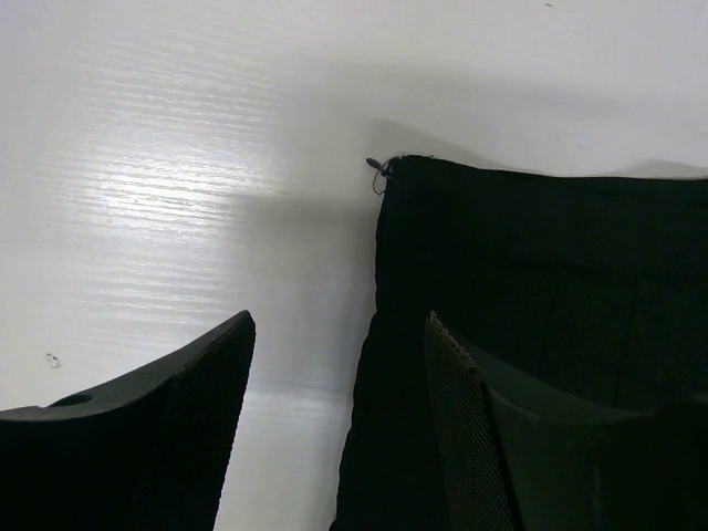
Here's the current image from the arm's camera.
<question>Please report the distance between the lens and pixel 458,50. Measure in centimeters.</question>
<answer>18.2 cm</answer>
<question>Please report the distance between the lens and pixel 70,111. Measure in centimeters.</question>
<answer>17.0 cm</answer>
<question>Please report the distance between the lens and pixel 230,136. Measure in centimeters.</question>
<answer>17.9 cm</answer>
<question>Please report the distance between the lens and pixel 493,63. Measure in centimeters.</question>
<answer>18.4 cm</answer>
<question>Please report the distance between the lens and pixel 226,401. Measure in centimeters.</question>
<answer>11.9 cm</answer>
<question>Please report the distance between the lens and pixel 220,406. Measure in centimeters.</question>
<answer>11.5 cm</answer>
